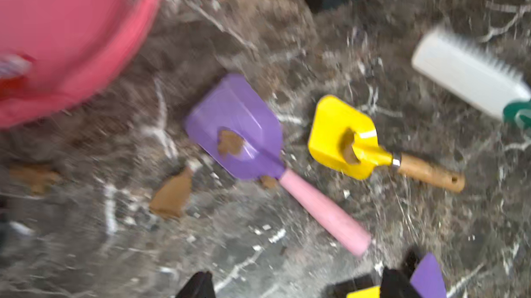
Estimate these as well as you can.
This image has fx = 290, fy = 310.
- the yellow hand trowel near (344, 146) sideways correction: right: 5.6 cm
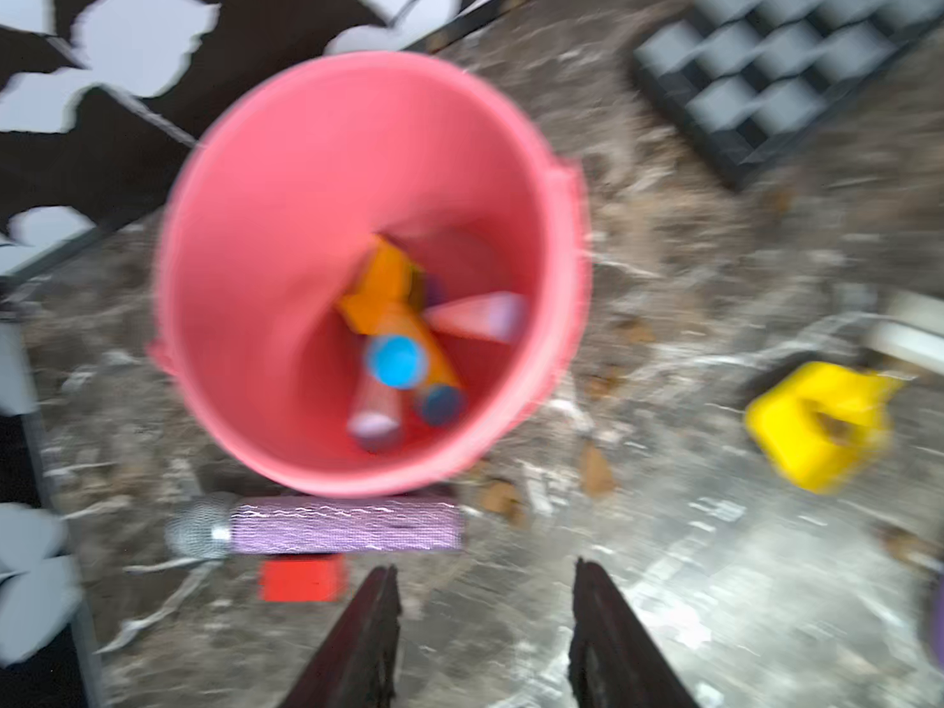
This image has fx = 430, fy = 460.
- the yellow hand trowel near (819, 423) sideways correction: right: 25.9 cm
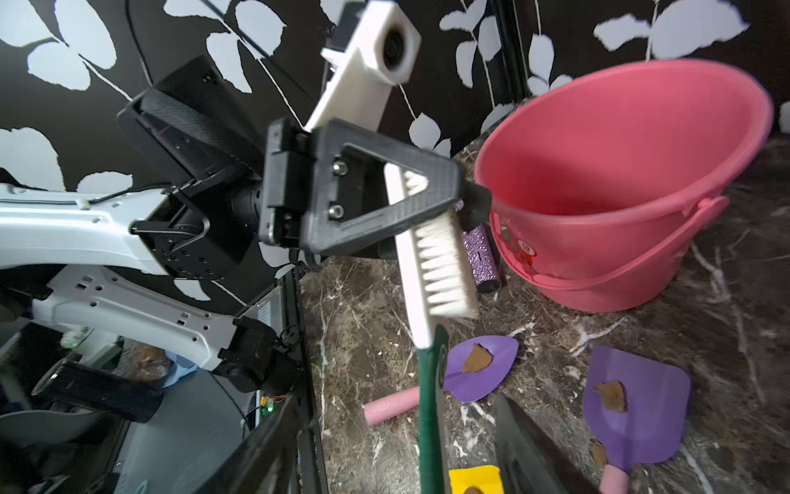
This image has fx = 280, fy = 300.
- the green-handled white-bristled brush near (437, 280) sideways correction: right: 2.0 cm
